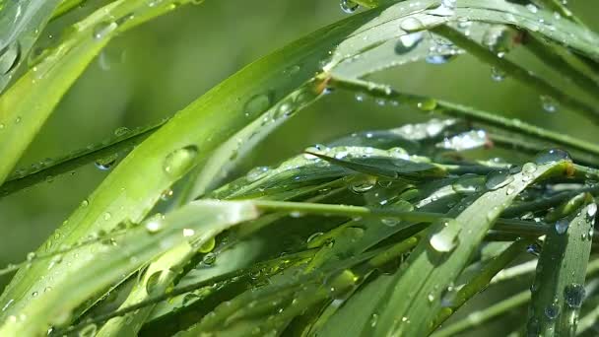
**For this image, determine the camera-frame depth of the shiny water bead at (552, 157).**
Roughly 15.2 cm from the viewpoint.

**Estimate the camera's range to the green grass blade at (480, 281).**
I'd say 14.2 cm.

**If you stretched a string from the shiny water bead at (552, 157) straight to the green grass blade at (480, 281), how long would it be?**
Around 2.1 cm.

